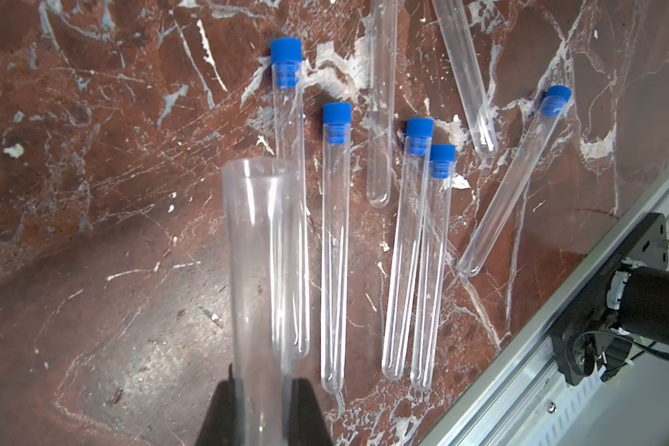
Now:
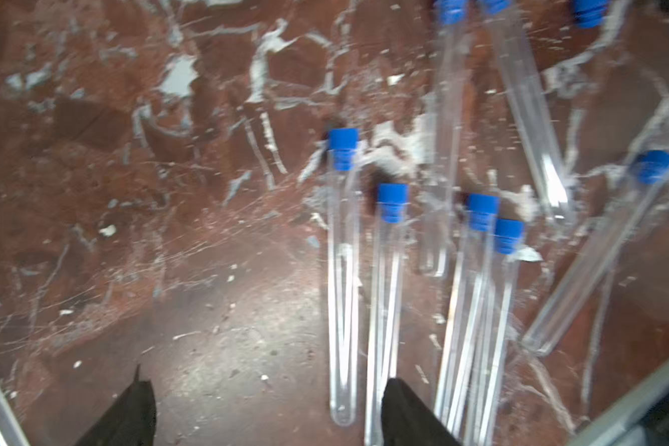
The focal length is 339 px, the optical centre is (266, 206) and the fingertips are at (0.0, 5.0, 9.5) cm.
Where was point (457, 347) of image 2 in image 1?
[402, 274]
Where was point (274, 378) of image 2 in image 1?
[225, 317]
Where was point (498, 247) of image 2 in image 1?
[434, 173]
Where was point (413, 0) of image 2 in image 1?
out of view
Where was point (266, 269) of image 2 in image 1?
[211, 198]
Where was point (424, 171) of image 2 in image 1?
[366, 96]
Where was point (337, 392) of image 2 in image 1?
[291, 326]
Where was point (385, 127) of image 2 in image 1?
[327, 47]
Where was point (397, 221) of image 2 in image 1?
[343, 146]
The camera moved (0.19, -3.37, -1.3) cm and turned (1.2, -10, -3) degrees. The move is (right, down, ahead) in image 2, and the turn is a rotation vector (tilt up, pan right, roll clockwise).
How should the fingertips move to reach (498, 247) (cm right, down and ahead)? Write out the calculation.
Match in image 1: (434, 173)
Lens distortion: small, but non-square pixels can throw off triangulation
Estimated depth ≈ 21.1 cm
Right of the camera ≈ 14.5 cm
Down from the camera ≈ 2.4 cm
Offset = (right, down, depth) − fingertips = (14.5, 2.4, 21.1) − (0.0, 5.0, 9.5) = (14.5, -2.6, 11.6) cm
Would closing now pinch that exact spot? no
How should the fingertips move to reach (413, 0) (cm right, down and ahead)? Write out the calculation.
Match in image 1: out of view, so can't triangulate
Estimated depth ≈ 19.0 cm
Right of the camera ≈ 8.3 cm
Down from the camera ≈ -10.9 cm
Offset = (right, down, depth) − fingertips = (8.3, -10.9, 19.0) − (0.0, 5.0, 9.5) = (8.3, -15.9, 9.5) cm
Would closing now pinch that exact spot? no
